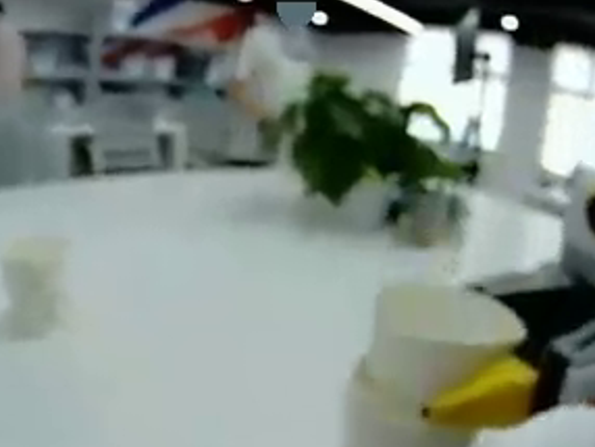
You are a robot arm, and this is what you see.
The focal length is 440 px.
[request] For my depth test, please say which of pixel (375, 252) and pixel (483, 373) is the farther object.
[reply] Pixel (375, 252).
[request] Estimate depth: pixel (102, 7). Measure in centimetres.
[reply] ~468.9 cm.
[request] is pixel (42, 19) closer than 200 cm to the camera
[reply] No.
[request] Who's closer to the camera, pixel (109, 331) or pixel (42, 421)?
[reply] Pixel (42, 421).
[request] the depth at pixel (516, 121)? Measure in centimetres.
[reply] ~508.4 cm.
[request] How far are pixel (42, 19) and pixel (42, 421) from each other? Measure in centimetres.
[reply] ~543.9 cm.
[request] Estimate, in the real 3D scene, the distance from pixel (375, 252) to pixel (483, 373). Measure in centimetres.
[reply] ~59.8 cm.
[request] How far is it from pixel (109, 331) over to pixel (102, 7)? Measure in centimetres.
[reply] ~558.6 cm.
